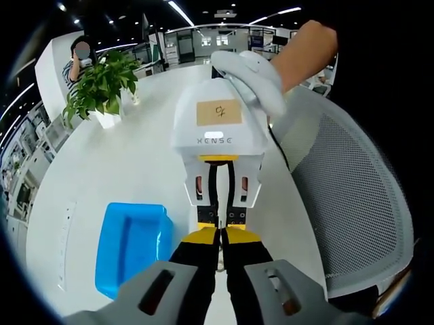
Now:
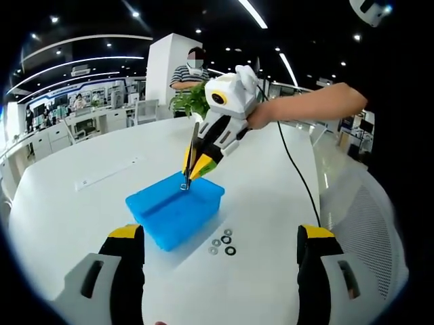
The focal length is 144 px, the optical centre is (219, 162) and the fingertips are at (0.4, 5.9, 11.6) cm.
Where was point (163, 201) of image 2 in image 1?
[119, 253]
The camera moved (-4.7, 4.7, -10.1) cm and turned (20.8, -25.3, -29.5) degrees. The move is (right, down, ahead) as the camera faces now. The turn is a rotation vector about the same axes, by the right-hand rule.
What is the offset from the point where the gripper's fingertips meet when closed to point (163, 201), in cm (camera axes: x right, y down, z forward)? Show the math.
In image 1: (119, 253)
Lens distortion: large, but it mostly cancels out here
Corrected for the turn = (119, 253) rotated by (-20.8, 25.3, 29.5) degrees = (140, 256)
Parallax in y = 256 − 201 = 55 px
Pixels from centre = 256 − 162 = 94 px
Depth = (focal length × move down − pixels from centre × move ahead) / parallax = (144 × 4.7 − 94 × (-10.1)) / 55 = (676.8 − (-949.4)) / 55 = 1626.2 / 55 = 29.6 cm
Right of the camera ≈ -12.7 cm
Down from the camera ≈ 8.7 cm
From the fingertips = (right, down, depth) − fingertips = (-12.7, 8.7, 29.6) − (0.4, 5.9, 11.6) = (-13.1, 2.8, 18.0) cm
Is that point where the fingertips would close? no
